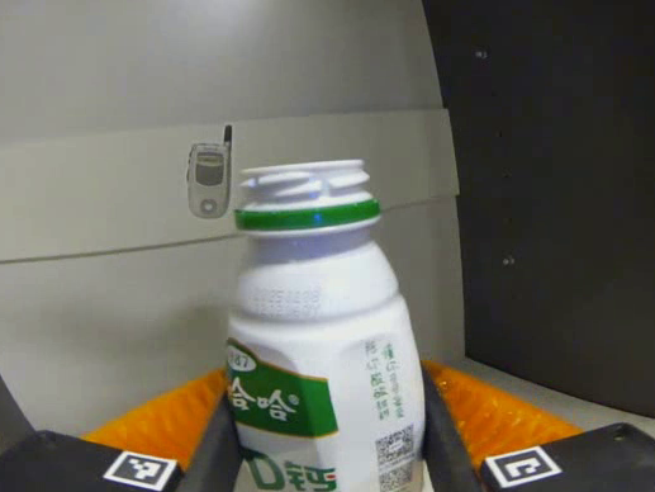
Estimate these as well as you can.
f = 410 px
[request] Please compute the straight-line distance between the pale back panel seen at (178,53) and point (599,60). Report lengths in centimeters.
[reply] The distance is about 25 cm.
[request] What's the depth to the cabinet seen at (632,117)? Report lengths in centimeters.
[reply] It's 16 cm away.
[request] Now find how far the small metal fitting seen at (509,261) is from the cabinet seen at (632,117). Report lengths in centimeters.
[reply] Just about 15 cm.
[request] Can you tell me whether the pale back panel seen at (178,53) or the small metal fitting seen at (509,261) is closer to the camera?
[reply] Pretty sure it's the pale back panel.
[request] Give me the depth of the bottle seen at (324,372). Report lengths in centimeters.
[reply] Estimated at 10 cm.
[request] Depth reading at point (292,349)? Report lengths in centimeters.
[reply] The depth is 10 cm.
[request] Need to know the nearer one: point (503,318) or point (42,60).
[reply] Point (42,60) is closer to the camera.
